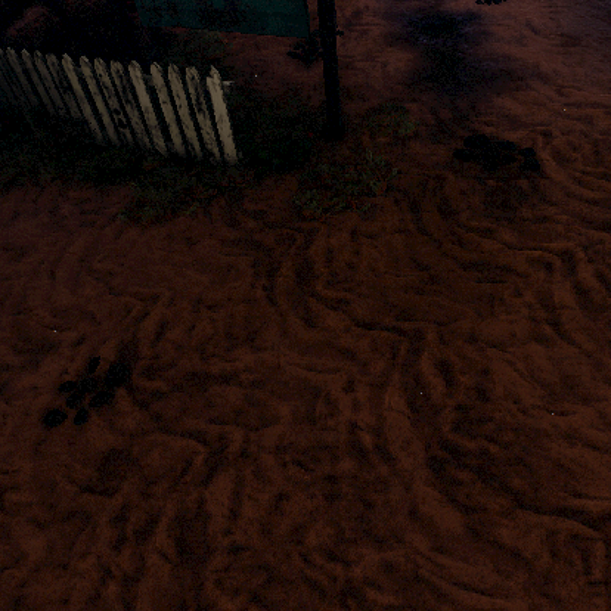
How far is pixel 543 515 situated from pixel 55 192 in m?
5.17

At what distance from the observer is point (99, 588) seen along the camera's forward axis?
2.28m

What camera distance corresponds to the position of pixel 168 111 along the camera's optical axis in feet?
15.6

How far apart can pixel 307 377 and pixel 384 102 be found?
407 centimetres

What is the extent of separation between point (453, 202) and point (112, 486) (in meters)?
3.34

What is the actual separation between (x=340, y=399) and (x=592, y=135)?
395 centimetres

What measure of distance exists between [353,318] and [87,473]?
185 cm

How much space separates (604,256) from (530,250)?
1.65ft

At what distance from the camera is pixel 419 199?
415 cm

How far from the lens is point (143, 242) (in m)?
4.18

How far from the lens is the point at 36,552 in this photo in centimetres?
242

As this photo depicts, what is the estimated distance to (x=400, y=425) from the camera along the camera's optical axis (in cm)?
264

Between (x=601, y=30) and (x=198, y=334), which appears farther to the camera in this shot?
(x=601, y=30)

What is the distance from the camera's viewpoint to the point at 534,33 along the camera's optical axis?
6.93m

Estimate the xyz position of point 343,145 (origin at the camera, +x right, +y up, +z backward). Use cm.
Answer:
(41, 172, -497)

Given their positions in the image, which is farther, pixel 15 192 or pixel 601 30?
pixel 601 30

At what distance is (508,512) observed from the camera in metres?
2.27

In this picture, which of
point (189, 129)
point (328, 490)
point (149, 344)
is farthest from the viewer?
point (189, 129)

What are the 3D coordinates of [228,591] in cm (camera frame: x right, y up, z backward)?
(-35, -128, -219)

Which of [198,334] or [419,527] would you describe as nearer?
[419,527]

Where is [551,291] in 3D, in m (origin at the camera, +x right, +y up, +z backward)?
(1.70, 0.10, -3.23)

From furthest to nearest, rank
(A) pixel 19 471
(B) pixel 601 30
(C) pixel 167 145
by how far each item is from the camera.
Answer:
(B) pixel 601 30
(C) pixel 167 145
(A) pixel 19 471

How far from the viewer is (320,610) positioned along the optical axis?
6.91 feet
